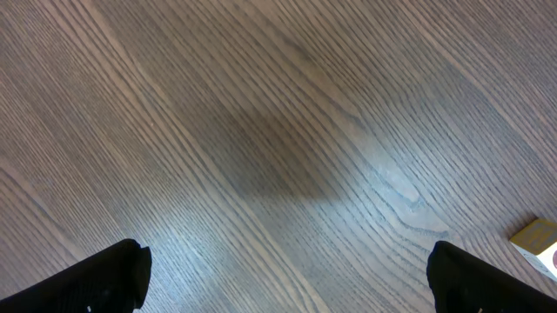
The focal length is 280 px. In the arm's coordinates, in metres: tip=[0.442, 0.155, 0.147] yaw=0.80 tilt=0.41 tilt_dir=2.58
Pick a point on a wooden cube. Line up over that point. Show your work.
Wooden cube: at (534, 242)
Spot straight below the gripper: (294, 185)
Error right in the picture ~ 0.181 m
Error up in the picture ~ -0.034 m
Picture right, in the arm's axes = (cos(yaw), sin(yaw)) = (cos(0.80), sin(0.80)) = (0.697, 0.717)
Picture up, in the arm's axes = (-sin(yaw), cos(yaw)) = (-0.717, 0.697)
Move = error right * picture right + error up * picture up = 0.181 * (0.697, 0.717) + (-0.034) * (-0.717, 0.697) = (0.151, 0.106) m
New position = tip + move = (0.442, 0.155) + (0.151, 0.106) = (0.593, 0.261) m
Distance to move = sqrt(0.151**2 + 0.106**2) = 0.184 m
Lined up to begin with (within 0.02 m)? 0.184 >= 0.02, so no
